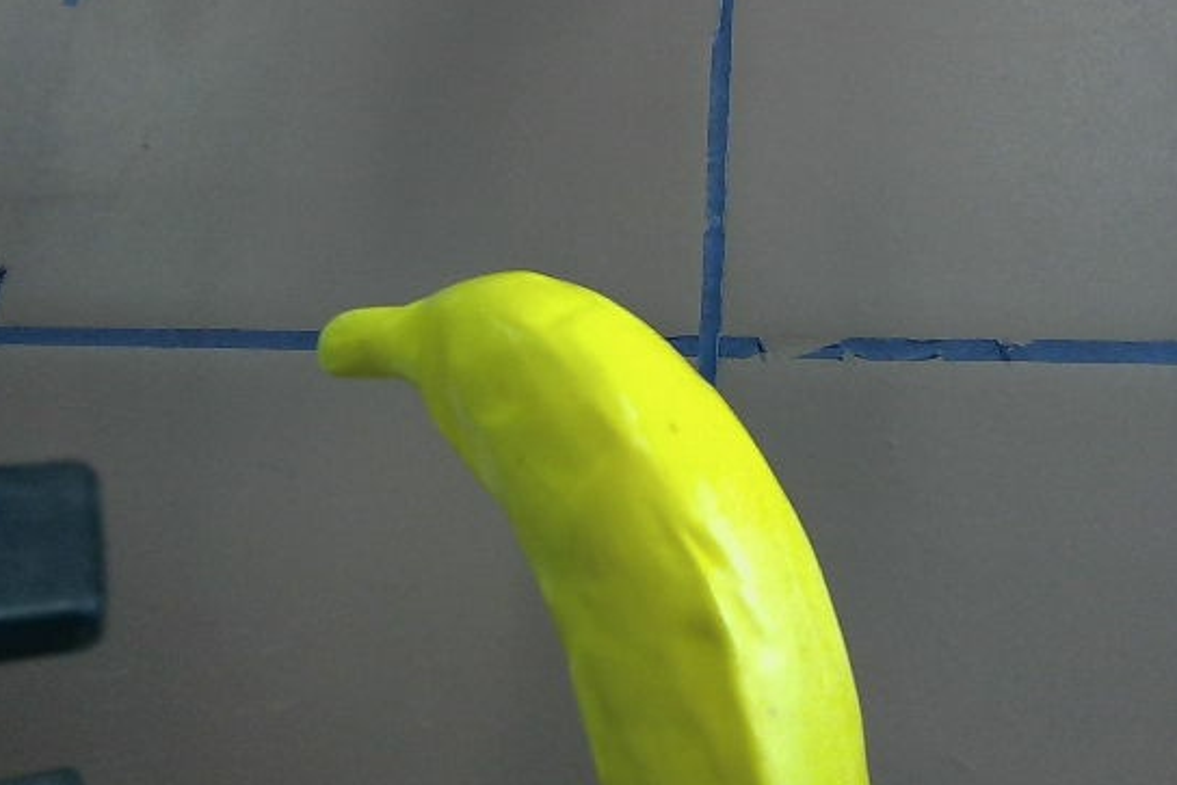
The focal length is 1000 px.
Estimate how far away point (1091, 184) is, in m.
0.440
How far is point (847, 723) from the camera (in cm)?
13.6
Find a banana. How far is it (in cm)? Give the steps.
Pixel: (663, 541)
Edge pixels: (550, 607), (770, 469)
Span in the image = √((770 - 550)² + (607 - 469)²) = 260 px
Actual span ≈ 3.6 cm
Depth = focal length × actual span / span in the image = 1000 × 3.6 / 260 = 13.8 cm
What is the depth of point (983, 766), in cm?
38.2
